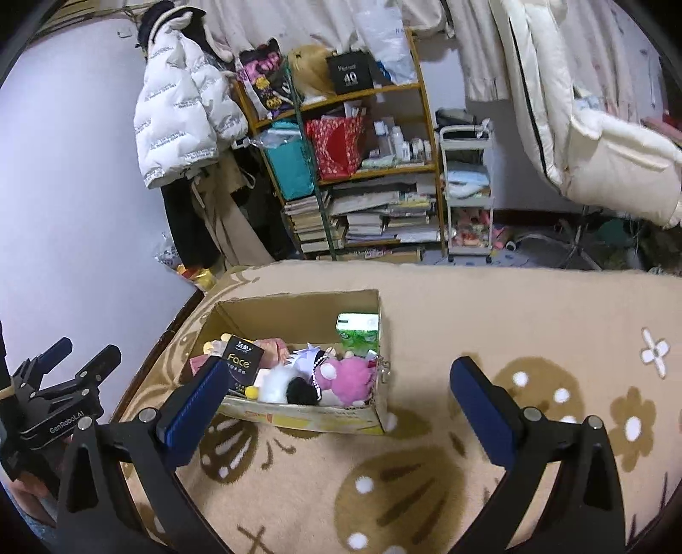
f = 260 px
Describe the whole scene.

A cardboard box filled with soft toys and small packages sits on a tan patterned blanket in a cluttered room. Behind it are a crowded shelf, a small white cart and hanging clothes, including a white puffy jacket. Dark gripper jaws with blue pads reach in from the bottom of the view.

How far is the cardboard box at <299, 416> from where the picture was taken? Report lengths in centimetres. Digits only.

24.9

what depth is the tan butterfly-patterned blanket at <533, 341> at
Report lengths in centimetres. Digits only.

30.3

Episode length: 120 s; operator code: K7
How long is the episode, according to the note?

The episode is 120 seconds long.

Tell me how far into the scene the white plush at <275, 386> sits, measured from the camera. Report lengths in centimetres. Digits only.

25.2

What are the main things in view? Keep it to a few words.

Cardboard box, soft toys, blanket, shelf, cart, jacket, gripper

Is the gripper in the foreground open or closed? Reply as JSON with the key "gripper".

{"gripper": "open"}

